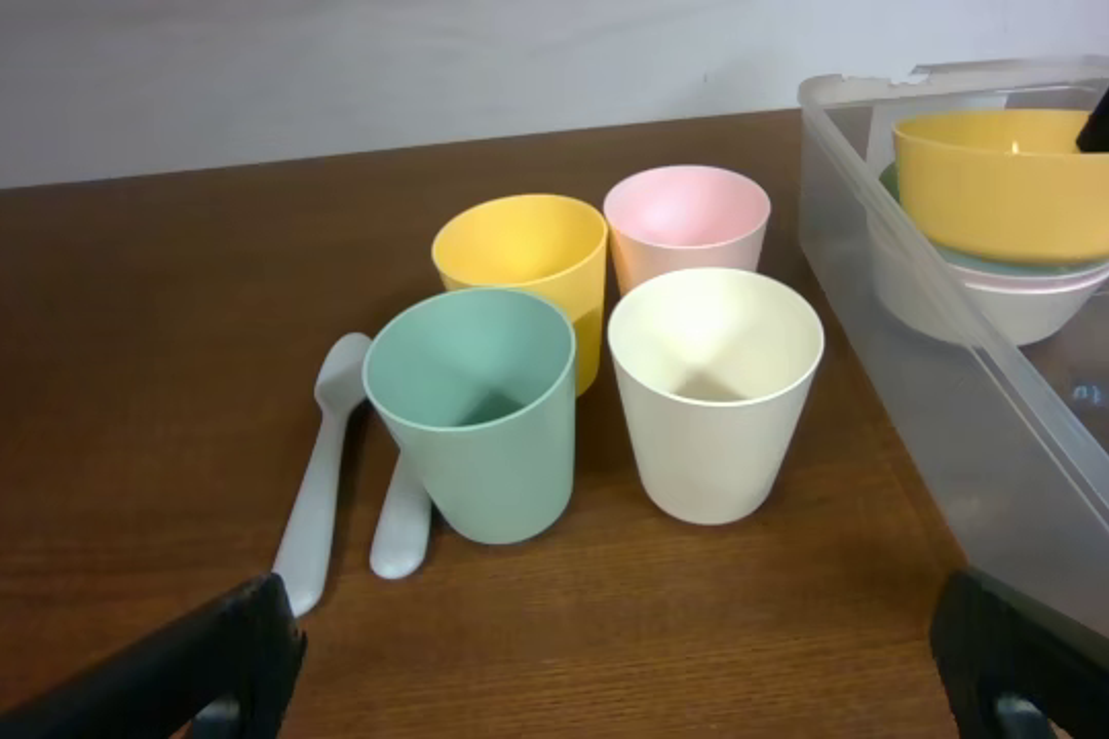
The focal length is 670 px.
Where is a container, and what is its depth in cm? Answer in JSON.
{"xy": [1027, 423], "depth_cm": 19.6}
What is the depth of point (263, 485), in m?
0.306
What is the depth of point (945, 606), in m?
0.094
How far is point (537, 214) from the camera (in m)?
0.321
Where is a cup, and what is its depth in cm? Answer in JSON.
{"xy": [713, 331], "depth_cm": 27.7}
